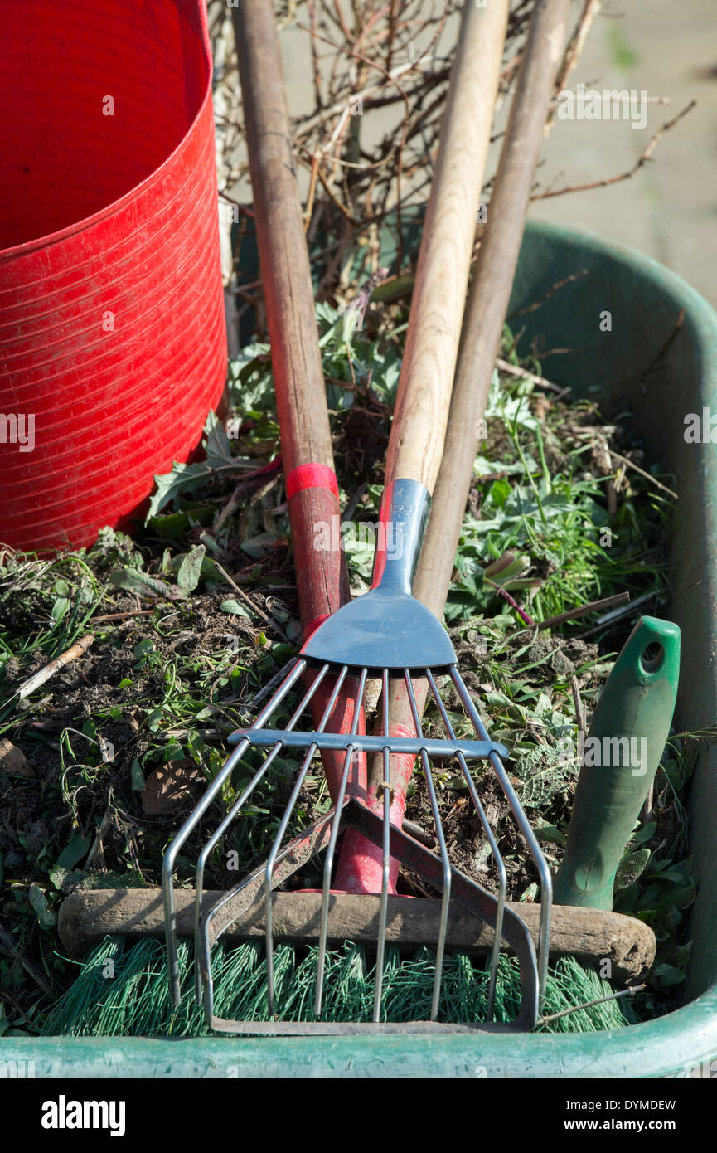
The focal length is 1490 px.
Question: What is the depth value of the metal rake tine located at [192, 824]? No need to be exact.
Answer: 59 cm.

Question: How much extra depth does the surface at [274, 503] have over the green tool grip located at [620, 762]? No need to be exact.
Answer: 22 cm.

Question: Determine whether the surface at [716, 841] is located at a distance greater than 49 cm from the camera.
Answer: Yep.

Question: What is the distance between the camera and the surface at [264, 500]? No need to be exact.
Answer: 87 cm.

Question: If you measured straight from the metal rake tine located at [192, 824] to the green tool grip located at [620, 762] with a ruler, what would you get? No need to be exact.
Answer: 19 cm.

